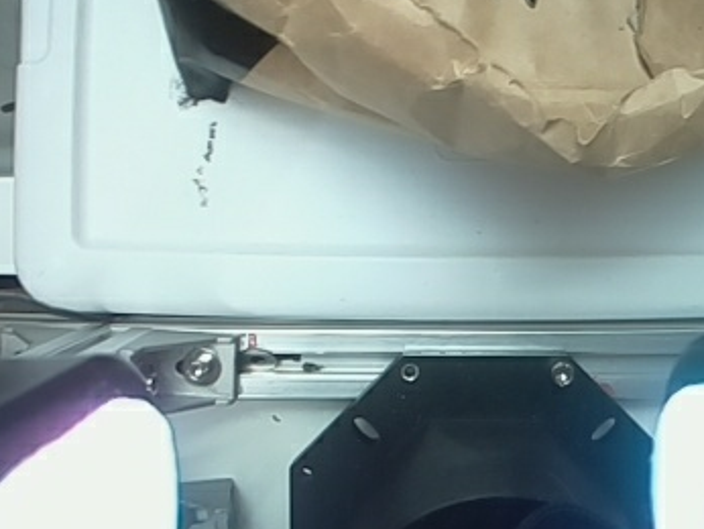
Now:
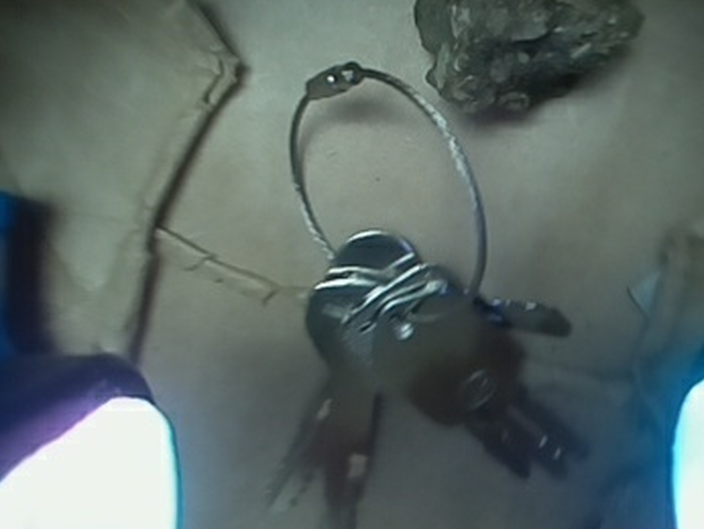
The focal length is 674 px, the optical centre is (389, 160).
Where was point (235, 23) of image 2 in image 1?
out of view
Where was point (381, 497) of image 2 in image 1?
out of view
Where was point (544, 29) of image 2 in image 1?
out of view
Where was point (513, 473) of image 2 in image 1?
out of view
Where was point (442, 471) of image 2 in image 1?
out of view
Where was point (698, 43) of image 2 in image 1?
out of view
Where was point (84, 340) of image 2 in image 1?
out of view
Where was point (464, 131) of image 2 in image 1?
out of view
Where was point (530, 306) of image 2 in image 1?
out of view
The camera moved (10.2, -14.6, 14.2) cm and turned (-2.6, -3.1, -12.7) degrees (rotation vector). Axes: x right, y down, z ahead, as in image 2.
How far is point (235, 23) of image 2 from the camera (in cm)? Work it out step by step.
Same point in image 1: out of view, so can't triangulate
Depth by eye ≈ 13.7 cm
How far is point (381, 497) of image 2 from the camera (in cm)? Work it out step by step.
Same point in image 1: out of view, so can't triangulate
Depth by eye ≈ 13.4 cm
